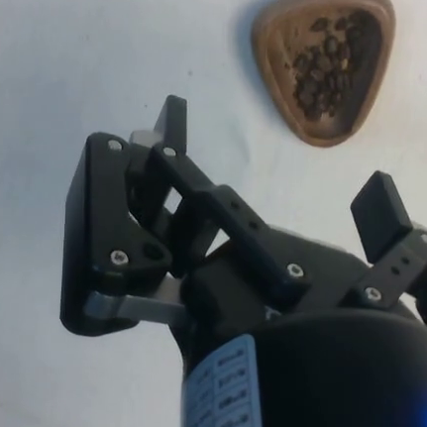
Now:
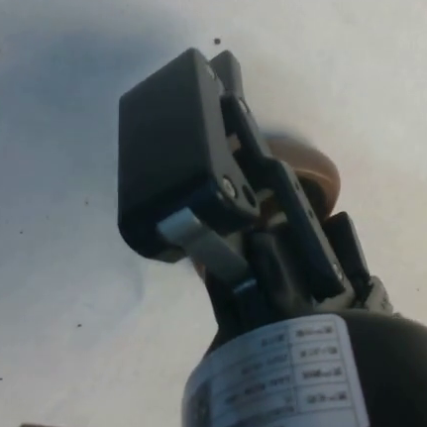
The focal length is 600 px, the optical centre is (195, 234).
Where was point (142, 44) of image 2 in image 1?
out of view
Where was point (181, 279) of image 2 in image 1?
[282, 132]
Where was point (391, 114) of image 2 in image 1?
out of view
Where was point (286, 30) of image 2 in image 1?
out of view
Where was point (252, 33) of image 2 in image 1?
out of view
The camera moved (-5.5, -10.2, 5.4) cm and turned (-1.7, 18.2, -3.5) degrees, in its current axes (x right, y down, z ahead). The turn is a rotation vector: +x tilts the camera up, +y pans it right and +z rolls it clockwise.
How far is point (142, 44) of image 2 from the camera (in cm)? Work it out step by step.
Match in image 1: out of view, so can't triangulate
Estimated depth: about 24.0 cm
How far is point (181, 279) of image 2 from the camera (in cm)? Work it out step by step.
Match in image 1: (282, 132)
Lens distortion: small
Without the rotation = (282, 132) rotated by (1.7, -18.2, 3.5) degrees = (97, 113)
Shift in y = 113 - 279 = -166 px
Pixels from centre = 113 - 234 = -121 px
Depth = (focal length * move down - pixels from centre * move ahead) / shift = (600 * (-10.2) - (-121) * 5.4) / (-166) = (-6120 - (-653.4)) / (-166) = -5466.6 / (-166) = 32.9 cm
